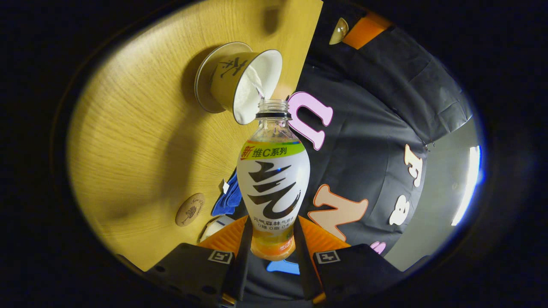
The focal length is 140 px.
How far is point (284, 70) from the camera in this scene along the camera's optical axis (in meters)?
0.361

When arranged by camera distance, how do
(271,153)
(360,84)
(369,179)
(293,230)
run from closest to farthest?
1. (271,153)
2. (293,230)
3. (369,179)
4. (360,84)

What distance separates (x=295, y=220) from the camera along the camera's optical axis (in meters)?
0.129

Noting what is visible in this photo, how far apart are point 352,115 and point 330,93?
214 millimetres

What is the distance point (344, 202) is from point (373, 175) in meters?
0.264

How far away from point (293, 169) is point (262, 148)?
0.091 feet

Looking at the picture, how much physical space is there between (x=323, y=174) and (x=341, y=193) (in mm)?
144

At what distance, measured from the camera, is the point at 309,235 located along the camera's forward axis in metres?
0.098

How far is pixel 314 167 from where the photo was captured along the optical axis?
0.681 metres

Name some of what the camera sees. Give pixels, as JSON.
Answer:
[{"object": "water bottle", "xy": [272, 180]}, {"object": "teacup", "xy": [244, 81]}, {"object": "coaster", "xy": [190, 209]}]

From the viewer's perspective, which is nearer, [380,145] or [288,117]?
[288,117]

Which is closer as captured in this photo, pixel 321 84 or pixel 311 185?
pixel 311 185

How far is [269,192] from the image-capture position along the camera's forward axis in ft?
0.322

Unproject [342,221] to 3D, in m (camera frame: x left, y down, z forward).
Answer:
(-0.340, 0.361, 0.563)

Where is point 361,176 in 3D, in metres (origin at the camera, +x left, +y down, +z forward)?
(-0.467, 0.117, 0.637)

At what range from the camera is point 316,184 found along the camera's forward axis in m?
0.650

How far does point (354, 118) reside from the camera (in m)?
0.745

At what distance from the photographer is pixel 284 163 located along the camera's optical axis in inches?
3.73
